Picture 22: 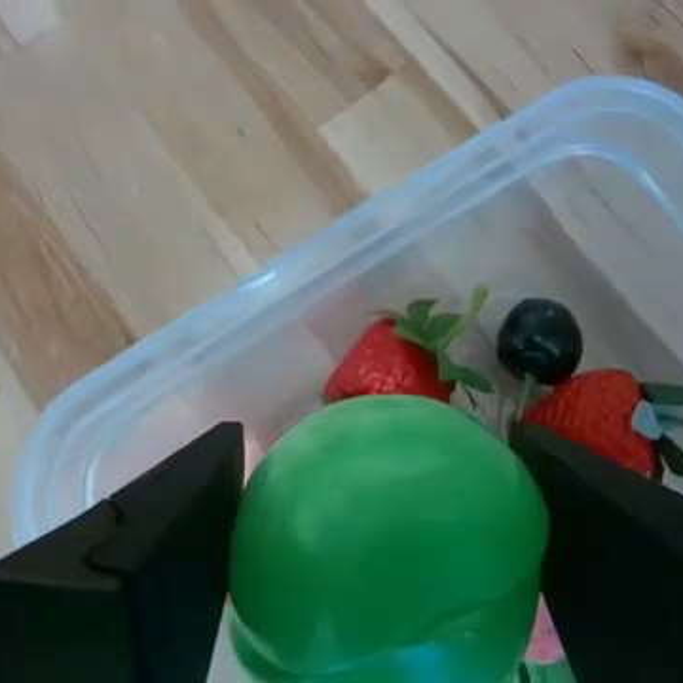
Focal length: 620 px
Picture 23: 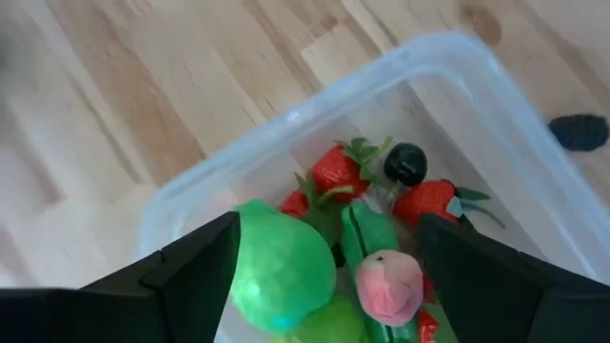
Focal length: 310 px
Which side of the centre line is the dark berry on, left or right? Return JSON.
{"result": "right"}

